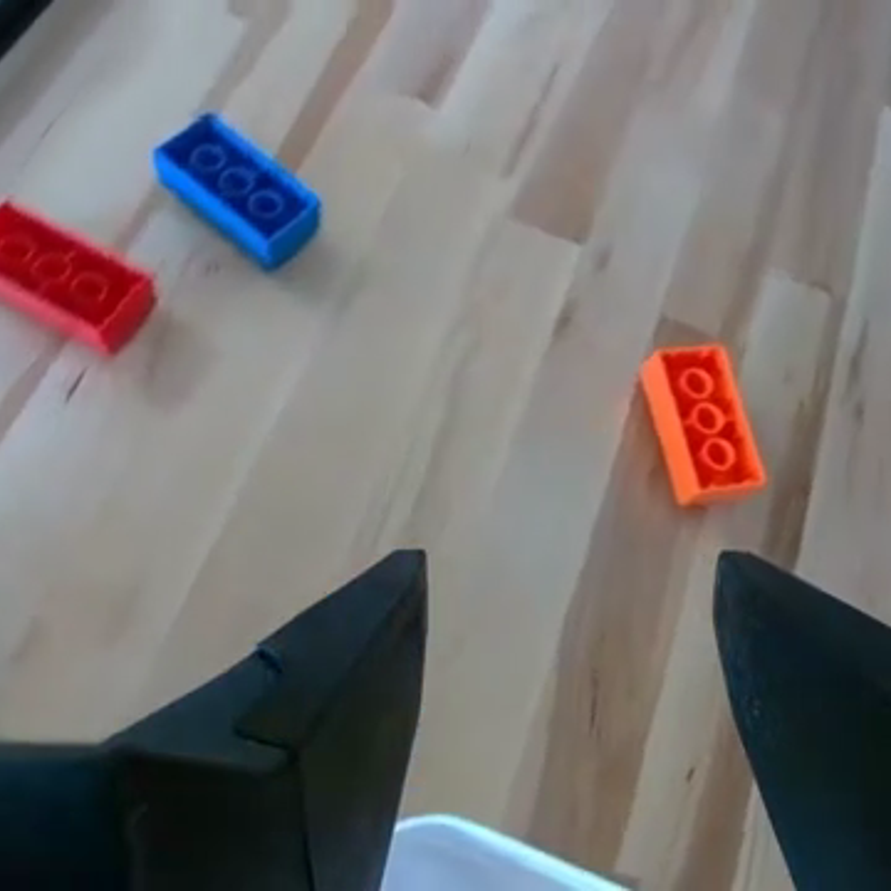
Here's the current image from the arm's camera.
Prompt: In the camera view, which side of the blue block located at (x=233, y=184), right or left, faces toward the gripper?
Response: right

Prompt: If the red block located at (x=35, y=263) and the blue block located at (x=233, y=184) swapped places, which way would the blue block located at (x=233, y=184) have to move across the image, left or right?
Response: left

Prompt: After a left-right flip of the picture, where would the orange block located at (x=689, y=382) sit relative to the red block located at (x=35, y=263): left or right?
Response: left

